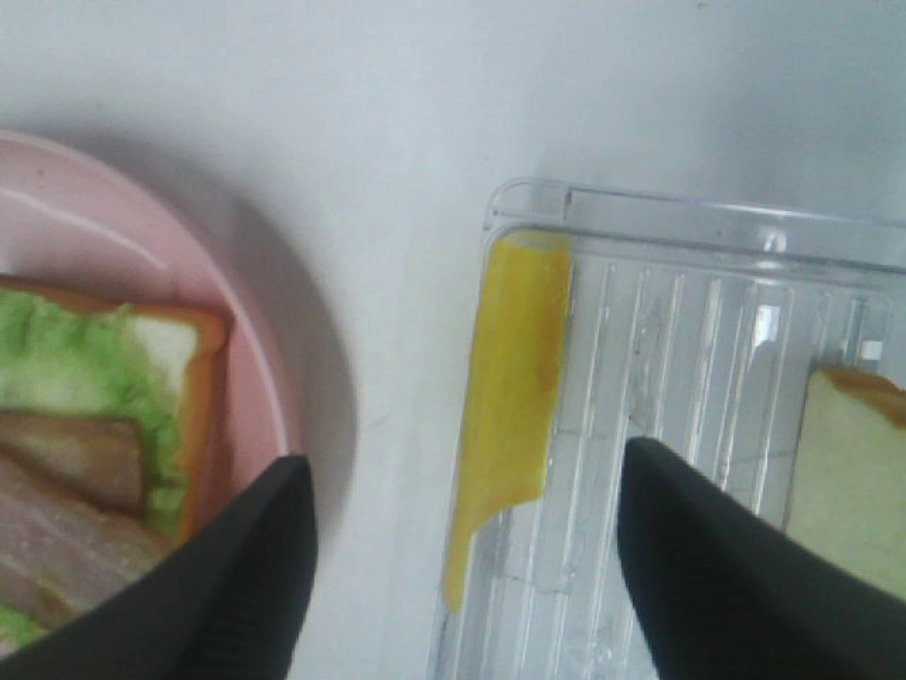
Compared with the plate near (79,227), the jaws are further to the right in the image.
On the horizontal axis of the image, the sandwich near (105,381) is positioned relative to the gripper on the left.
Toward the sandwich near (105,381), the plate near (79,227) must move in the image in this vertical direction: down.
